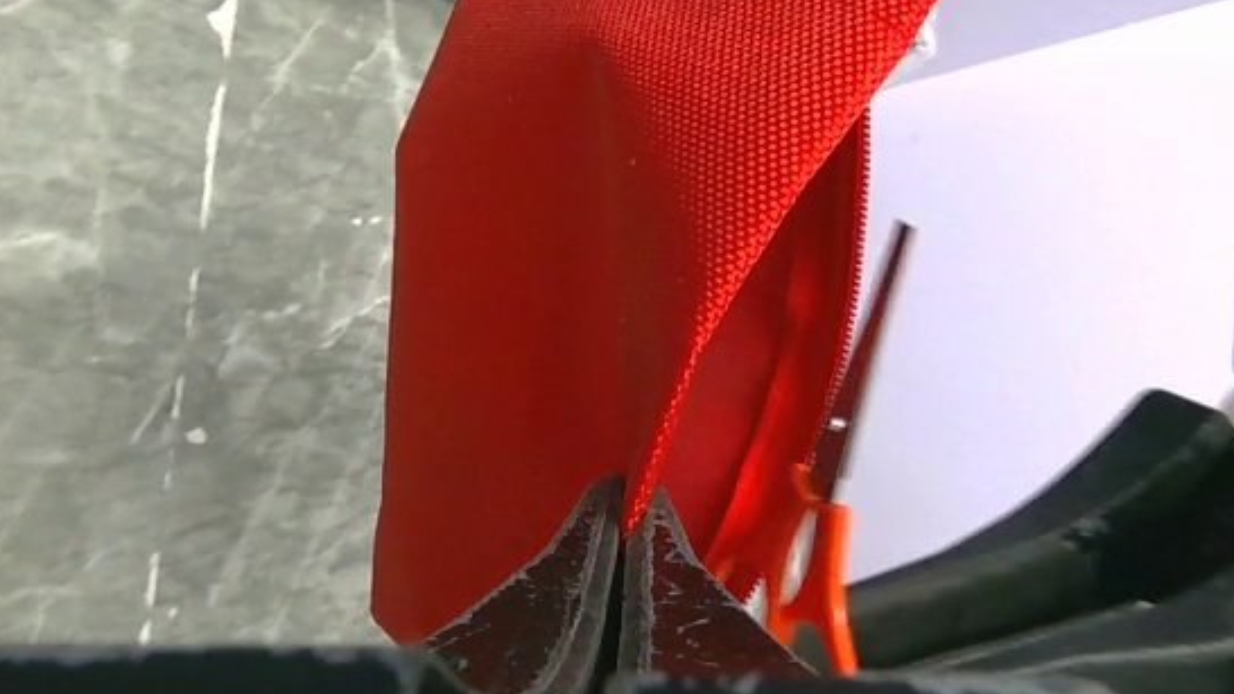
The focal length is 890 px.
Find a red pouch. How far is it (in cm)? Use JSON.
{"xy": [633, 154], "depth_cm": 12.2}
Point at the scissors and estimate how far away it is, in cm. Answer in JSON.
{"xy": [819, 604], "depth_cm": 16.0}
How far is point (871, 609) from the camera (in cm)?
16.7
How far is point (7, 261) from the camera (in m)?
0.27
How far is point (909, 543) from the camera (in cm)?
79.7
